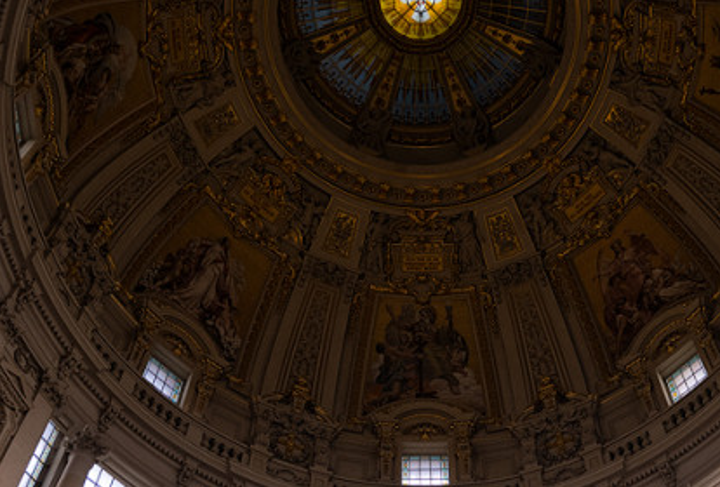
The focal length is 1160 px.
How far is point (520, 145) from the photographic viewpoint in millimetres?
36134

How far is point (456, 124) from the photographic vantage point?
38136 mm

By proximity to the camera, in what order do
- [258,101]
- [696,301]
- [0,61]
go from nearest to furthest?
[0,61] → [696,301] → [258,101]

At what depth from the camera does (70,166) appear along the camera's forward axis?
1186 inches

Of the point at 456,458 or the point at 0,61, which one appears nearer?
the point at 0,61

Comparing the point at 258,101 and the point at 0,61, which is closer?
the point at 0,61

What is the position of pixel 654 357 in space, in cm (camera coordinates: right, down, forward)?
(802, 310, 3091)

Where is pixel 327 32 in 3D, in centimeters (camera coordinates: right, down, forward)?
(-99, -672, 3750)

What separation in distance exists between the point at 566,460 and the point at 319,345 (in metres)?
8.49

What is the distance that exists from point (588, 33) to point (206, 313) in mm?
13985

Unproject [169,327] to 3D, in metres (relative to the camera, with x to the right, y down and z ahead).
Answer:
(-5.06, 2.27, 31.11)

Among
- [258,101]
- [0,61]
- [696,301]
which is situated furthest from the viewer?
[258,101]

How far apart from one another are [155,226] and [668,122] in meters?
14.9

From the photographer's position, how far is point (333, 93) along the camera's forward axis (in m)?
37.9

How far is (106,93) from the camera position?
102ft

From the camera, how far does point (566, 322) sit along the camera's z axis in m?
33.4

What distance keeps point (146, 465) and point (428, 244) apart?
1313 centimetres

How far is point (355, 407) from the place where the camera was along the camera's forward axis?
108ft

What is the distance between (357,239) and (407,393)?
5491mm

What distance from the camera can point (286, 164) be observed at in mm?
35943

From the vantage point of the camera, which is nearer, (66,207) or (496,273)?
(66,207)

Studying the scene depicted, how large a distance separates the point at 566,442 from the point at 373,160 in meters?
11.8

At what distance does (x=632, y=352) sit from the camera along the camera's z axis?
31.3 meters
